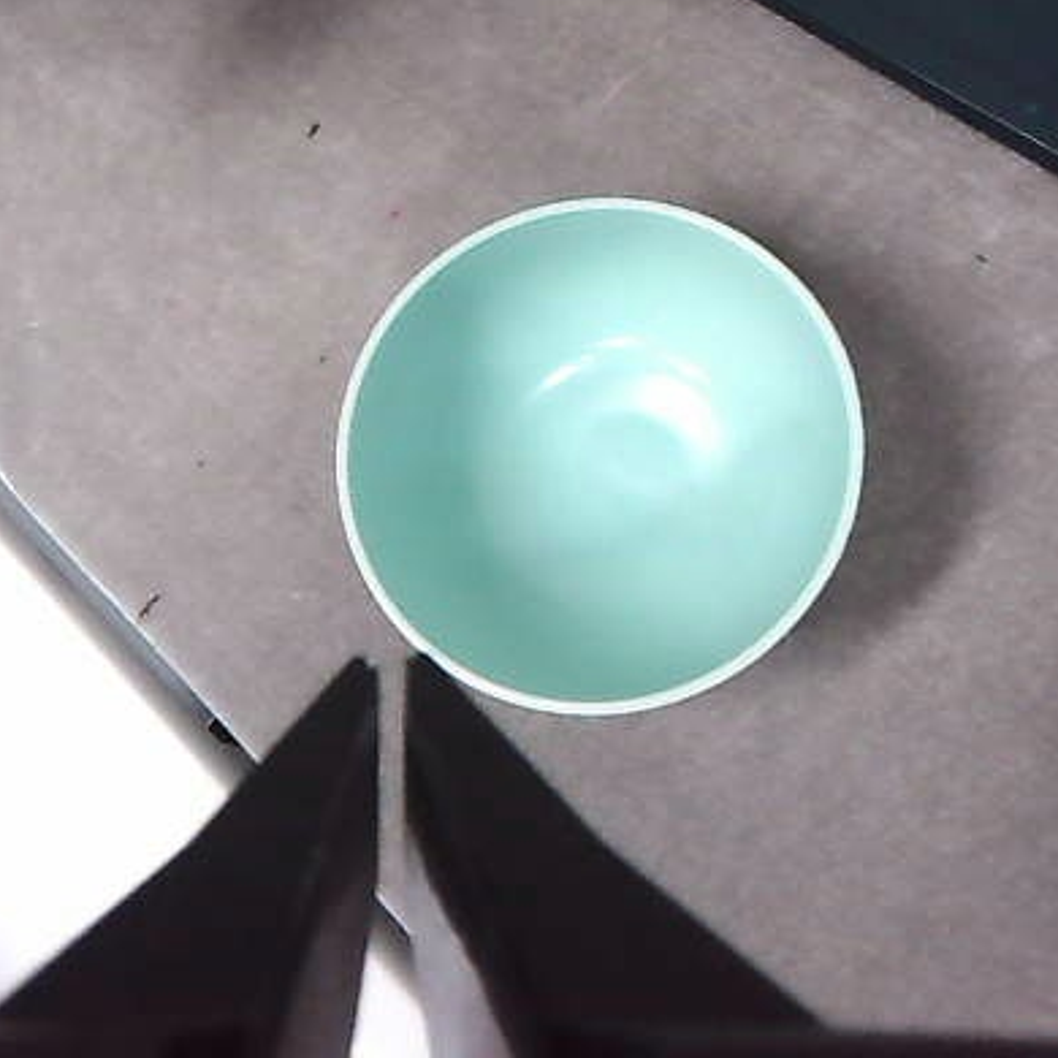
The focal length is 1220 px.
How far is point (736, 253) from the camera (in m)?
0.28
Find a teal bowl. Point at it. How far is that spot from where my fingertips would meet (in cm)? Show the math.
Where the fingertips would meet: pixel (394, 696), depth ≈ 12.3 cm
Teal bowl: pixel (600, 419), depth ≈ 33.4 cm
Ahead = object depth − fingertip depth = 33.4 − 12.3 = 21.1 cm
Right of the fingertips ≈ 5.8 cm
Down from the fingertips ≈ -2.5 cm
Straight-line distance = √(ahead² + right² + down²) = √(21.1² + 5.8² + (-2.5)²) = 22.0 cm
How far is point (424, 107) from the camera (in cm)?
37.8
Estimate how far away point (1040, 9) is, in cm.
31.6
